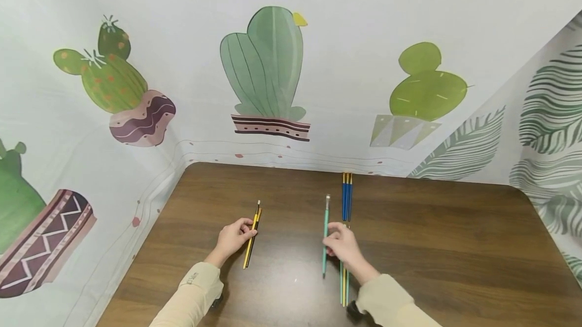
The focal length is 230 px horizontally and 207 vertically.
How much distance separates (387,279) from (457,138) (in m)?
0.37

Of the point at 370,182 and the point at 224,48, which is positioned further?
the point at 370,182

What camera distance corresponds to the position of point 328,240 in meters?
0.49

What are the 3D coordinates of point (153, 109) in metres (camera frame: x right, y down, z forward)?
(-0.316, -0.137, 0.531)

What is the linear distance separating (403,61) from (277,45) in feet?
0.67

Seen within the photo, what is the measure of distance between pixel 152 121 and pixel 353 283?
2.000 feet

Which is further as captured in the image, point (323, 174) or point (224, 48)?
point (323, 174)

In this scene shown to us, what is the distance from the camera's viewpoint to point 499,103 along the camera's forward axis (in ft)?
1.39

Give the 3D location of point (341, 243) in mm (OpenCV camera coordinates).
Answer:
(102, 179, 464)

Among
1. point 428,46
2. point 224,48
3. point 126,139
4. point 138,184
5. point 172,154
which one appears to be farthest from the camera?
point 172,154

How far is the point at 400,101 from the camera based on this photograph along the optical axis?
443 millimetres

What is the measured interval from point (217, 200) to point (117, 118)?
33.9 centimetres

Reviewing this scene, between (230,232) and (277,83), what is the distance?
0.39m

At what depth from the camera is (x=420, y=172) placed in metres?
0.66

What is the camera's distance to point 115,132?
498mm

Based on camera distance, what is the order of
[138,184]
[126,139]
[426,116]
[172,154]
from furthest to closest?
1. [172,154]
2. [138,184]
3. [126,139]
4. [426,116]

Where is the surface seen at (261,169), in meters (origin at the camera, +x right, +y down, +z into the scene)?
(-0.097, 0.023, 0.752)

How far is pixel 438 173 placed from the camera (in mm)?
653

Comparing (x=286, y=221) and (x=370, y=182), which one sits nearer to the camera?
(x=286, y=221)

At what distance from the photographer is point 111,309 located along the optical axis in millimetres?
501

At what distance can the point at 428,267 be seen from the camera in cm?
52.0

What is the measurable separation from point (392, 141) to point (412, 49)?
0.24 meters

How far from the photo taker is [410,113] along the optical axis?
18.24 inches
